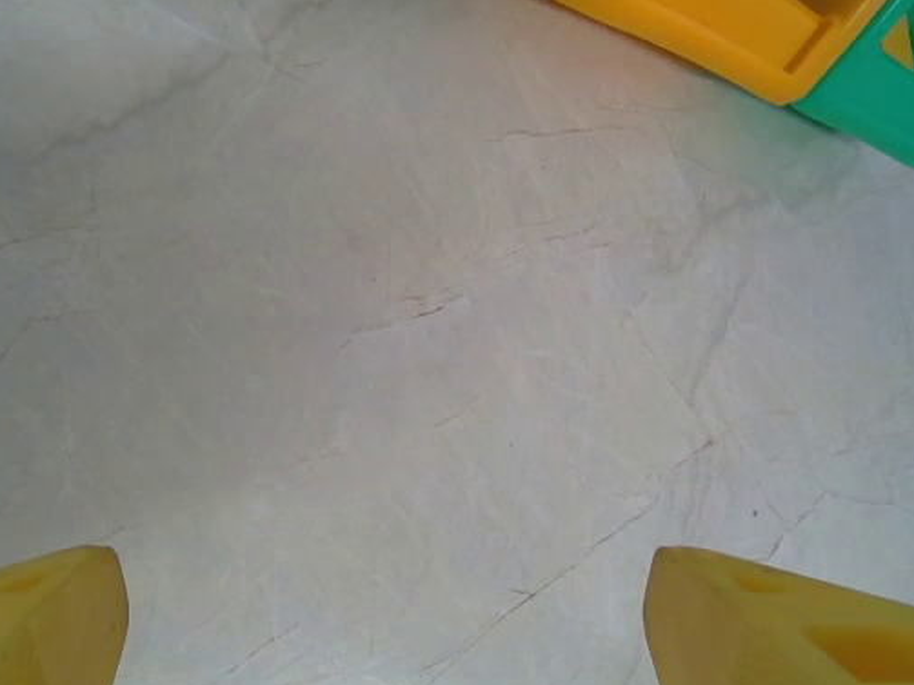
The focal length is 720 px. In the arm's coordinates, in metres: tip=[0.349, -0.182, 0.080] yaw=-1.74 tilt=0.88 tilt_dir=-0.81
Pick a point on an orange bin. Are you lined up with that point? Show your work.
Orange bin: pixel (767, 15)
Going straight down, the gripper lands at: (206, 549)
Offset right in the picture ≈ 0.151 m
Offset up in the picture ≈ 0.151 m
Picture right, in the arm's axes = (cos(yaw), sin(yaw)) = (cos(-1.74), sin(-1.74)) = (-0.168, -0.986)
Picture up, in the arm's axes = (-sin(yaw), cos(yaw)) = (0.986, -0.168)
Move = offset right × picture right + offset up × picture up = 0.151 × (-0.168, -0.986) + 0.151 × (0.986, -0.168) = (0.124, -0.174) m
New position = tip + move = (0.349, -0.182) + (0.124, -0.174) = (0.473, -0.356) m
Length of the move = √(0.124² + (-0.174)²) = 0.214 m
Lined up (within 0.02 m)? 0.214 ≥ 0.02, so no
